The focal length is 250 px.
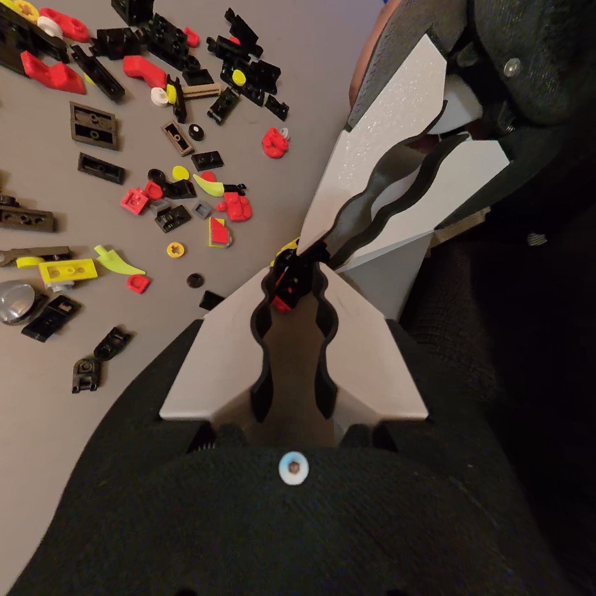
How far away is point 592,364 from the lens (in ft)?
0.440

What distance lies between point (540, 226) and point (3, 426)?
411 millimetres

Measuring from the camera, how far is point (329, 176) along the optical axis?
4.75 inches

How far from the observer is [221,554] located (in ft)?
0.131

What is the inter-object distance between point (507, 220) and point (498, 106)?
9.01 inches

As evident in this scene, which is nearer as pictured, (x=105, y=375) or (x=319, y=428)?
(x=105, y=375)

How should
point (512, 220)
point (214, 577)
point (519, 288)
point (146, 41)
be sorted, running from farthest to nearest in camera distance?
1. point (512, 220)
2. point (519, 288)
3. point (146, 41)
4. point (214, 577)

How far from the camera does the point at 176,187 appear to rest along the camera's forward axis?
0.132m

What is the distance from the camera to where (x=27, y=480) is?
0.310 ft

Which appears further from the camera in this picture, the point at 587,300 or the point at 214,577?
the point at 587,300

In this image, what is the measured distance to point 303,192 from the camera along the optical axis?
7.24 inches

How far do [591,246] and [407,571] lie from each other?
0.235 meters

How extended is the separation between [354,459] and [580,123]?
0.536ft

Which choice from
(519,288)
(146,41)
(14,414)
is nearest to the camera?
(14,414)

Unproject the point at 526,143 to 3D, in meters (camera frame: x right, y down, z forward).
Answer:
(0.102, -0.068, 0.111)

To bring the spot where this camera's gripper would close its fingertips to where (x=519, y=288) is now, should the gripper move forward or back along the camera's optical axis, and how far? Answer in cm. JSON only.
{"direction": "forward", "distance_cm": 4.2}

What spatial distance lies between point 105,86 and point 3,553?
7.51 inches

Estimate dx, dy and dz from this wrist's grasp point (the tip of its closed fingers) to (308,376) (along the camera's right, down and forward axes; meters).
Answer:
(0.007, 0.069, 0.019)

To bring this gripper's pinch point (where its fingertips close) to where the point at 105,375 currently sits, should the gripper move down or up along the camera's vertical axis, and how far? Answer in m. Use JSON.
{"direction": "down", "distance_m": 0.049}

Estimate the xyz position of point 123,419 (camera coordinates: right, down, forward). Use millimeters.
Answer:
(-44, 30, 62)

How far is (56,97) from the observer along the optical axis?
0.109 meters

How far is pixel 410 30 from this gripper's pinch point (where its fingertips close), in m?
0.112

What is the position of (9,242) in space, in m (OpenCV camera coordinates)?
(-0.113, -0.022, 0.098)

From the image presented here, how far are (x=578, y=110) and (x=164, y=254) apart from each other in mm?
192

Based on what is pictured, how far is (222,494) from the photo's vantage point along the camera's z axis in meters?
0.047

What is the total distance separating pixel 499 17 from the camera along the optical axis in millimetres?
89

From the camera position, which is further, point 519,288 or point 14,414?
point 519,288
